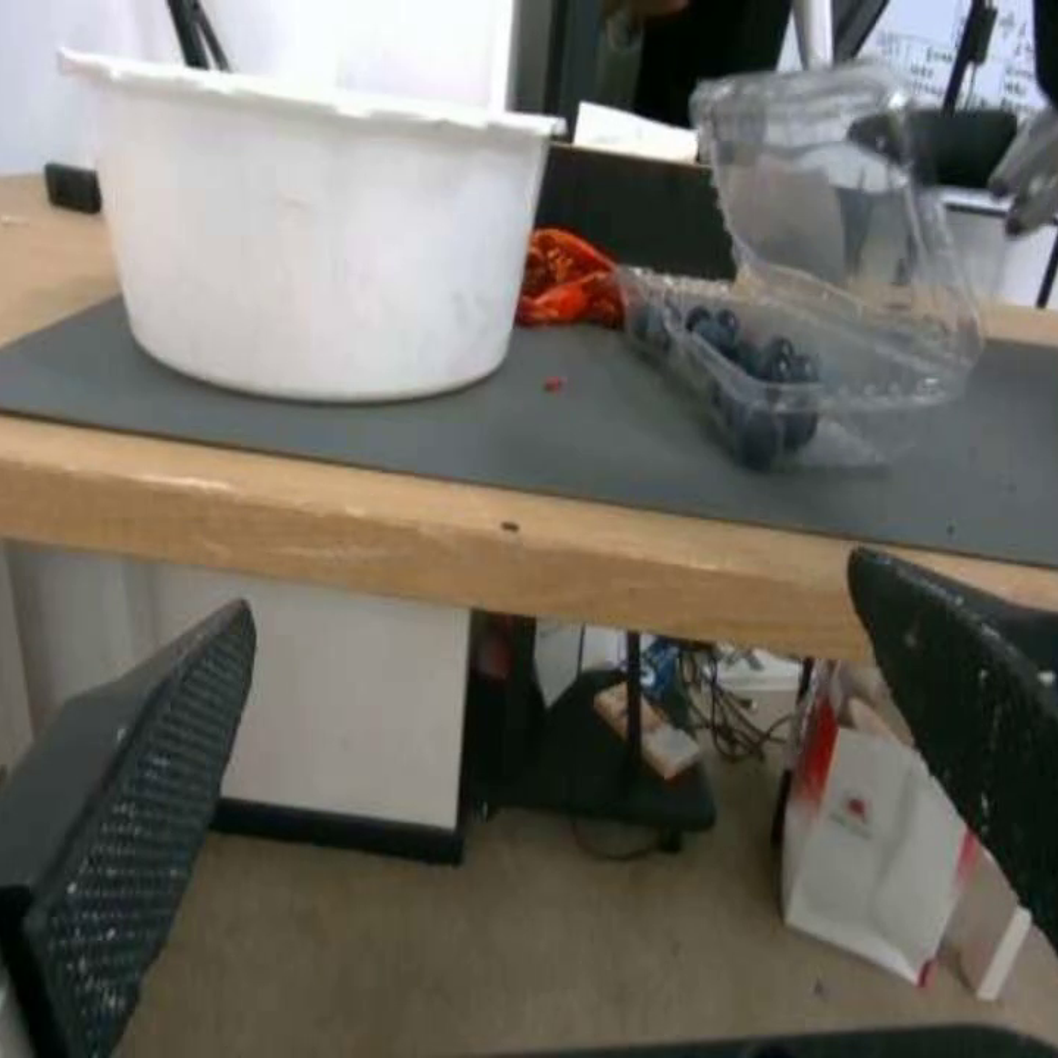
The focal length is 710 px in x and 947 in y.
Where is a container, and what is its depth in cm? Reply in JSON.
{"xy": [319, 244], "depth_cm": 26.5}
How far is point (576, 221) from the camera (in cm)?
69.4
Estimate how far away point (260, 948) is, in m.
1.00
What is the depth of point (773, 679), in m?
1.59
